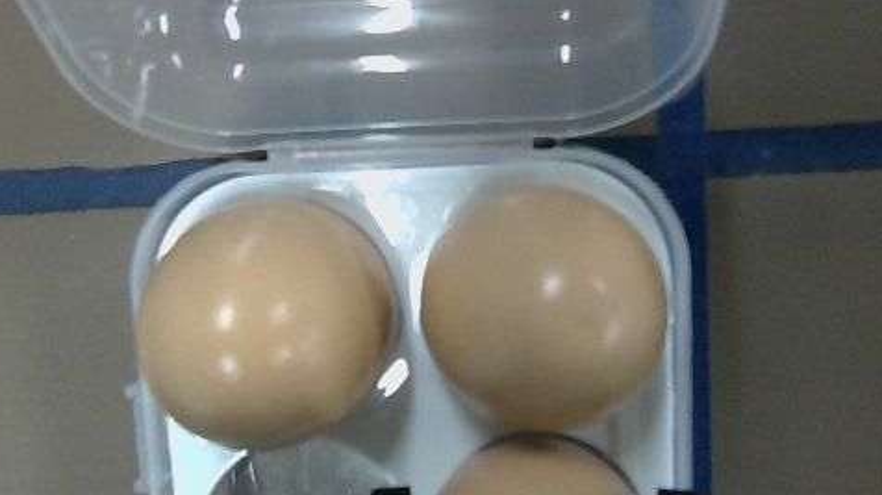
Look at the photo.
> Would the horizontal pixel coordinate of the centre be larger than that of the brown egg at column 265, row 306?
yes
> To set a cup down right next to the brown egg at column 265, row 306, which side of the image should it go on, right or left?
left
